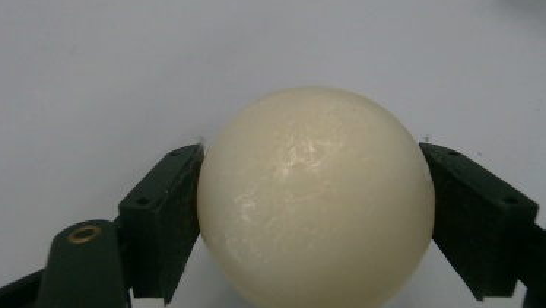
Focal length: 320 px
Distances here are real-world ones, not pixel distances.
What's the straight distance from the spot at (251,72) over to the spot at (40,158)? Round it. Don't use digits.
four inches

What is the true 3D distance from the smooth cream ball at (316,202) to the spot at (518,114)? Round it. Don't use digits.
six inches

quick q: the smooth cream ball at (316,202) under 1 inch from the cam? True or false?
false

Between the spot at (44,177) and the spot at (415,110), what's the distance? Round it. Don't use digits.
seven inches

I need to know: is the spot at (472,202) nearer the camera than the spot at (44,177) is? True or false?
true

